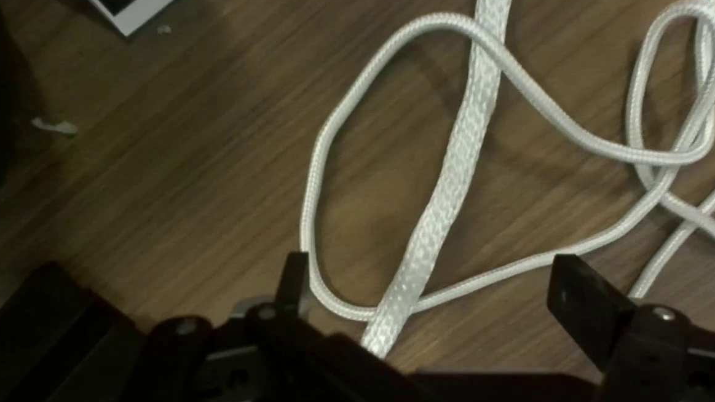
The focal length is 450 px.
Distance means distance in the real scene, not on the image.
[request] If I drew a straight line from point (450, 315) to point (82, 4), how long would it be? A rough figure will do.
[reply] ~22 centimeters
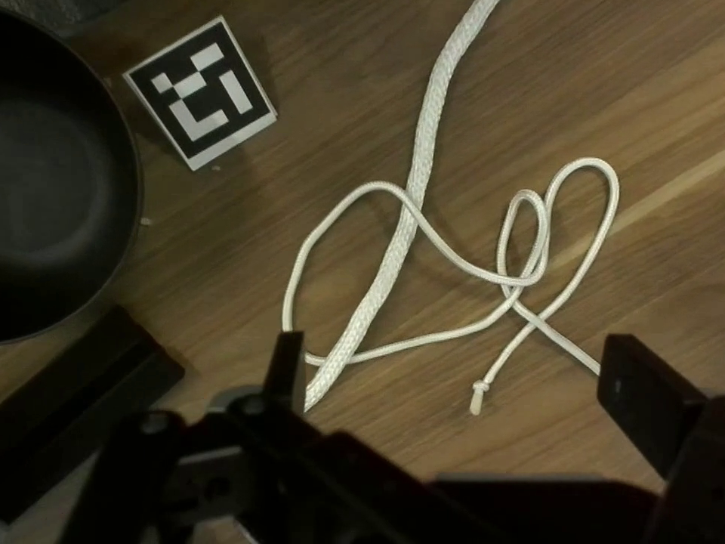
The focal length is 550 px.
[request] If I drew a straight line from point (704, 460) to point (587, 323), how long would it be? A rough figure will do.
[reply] ~37 centimeters
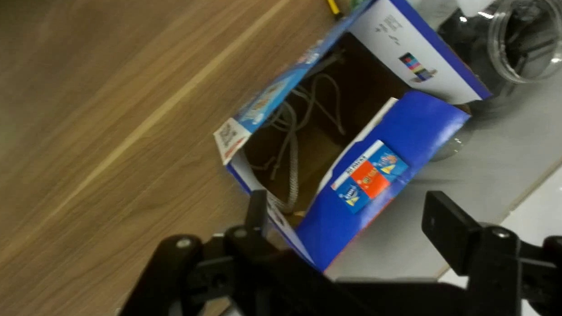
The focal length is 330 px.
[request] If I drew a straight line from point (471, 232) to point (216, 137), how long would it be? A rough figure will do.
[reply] ~42 centimeters
